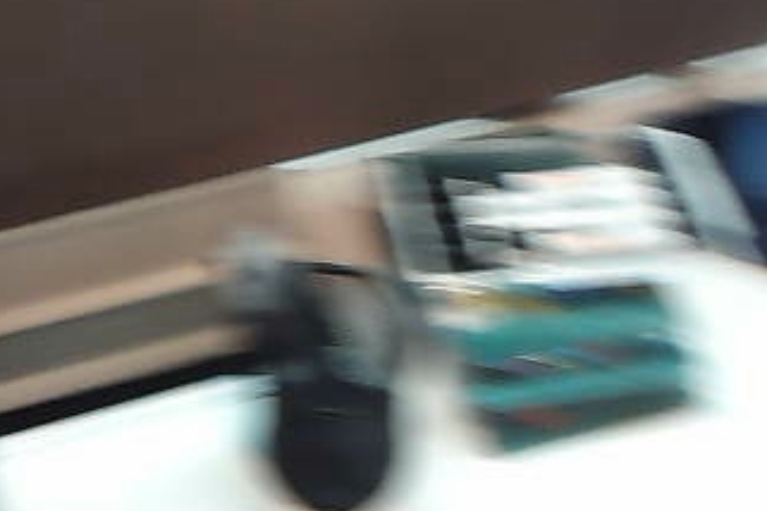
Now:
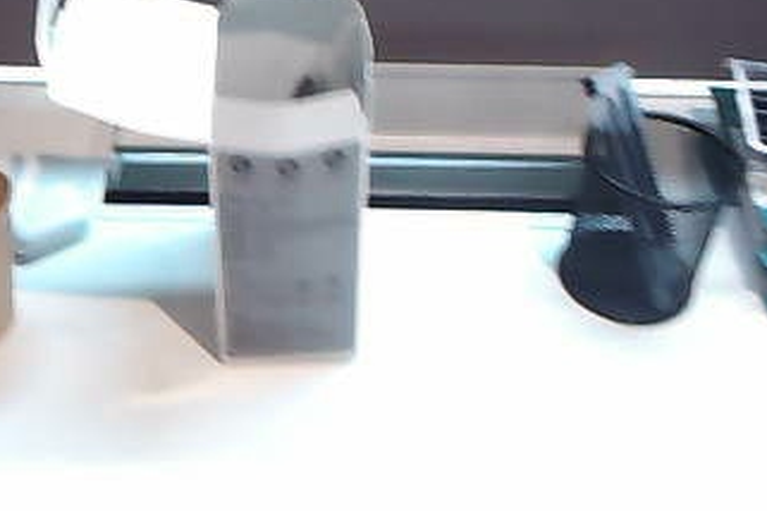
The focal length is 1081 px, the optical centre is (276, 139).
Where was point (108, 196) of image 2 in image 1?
out of view
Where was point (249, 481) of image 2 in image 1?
out of view
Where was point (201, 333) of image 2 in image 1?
out of view
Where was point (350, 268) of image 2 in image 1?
out of view
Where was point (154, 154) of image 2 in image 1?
out of view
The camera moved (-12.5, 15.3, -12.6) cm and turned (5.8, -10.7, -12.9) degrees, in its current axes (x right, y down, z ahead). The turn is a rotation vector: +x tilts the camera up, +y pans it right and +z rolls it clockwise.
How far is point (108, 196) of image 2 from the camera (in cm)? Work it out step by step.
In image 1: out of view, so can't triangulate
Depth by eye ≈ 74.8 cm
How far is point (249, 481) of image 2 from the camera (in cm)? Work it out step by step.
In image 1: out of view, so can't triangulate
Depth by eye ≈ 56.6 cm
